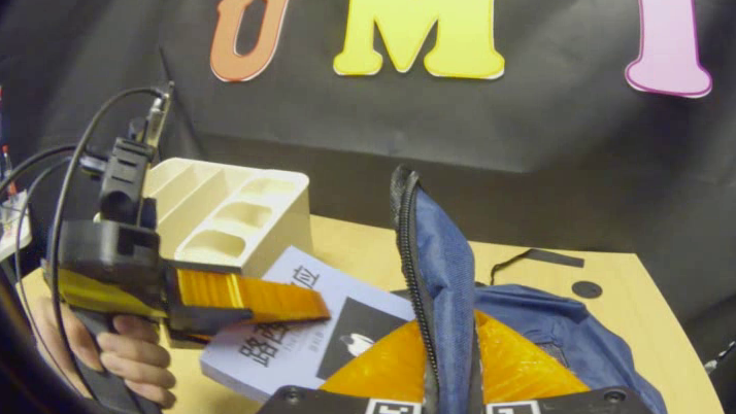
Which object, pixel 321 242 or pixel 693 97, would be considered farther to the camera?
pixel 321 242

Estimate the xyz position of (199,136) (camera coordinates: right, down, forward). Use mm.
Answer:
(-528, -229, 921)

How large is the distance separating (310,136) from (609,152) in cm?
59.8

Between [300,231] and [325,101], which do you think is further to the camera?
[325,101]

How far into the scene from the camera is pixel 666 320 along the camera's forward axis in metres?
0.340

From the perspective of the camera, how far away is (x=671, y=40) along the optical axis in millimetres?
311

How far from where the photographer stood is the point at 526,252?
1.945ft

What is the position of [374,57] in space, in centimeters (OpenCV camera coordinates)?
(0.0, -33.6, 61.6)

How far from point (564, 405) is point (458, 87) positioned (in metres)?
0.587

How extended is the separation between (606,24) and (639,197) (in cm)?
35.7

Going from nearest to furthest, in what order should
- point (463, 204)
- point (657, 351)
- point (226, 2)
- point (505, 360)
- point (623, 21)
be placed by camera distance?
1. point (505, 360)
2. point (657, 351)
3. point (623, 21)
4. point (463, 204)
5. point (226, 2)

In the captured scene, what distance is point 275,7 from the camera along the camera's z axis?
2.238 feet

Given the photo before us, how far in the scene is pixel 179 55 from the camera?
0.898 meters

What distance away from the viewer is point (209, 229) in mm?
405

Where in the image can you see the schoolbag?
(559, 325)

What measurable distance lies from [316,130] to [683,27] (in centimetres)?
75.4

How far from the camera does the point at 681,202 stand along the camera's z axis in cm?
41.4

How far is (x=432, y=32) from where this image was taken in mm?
544
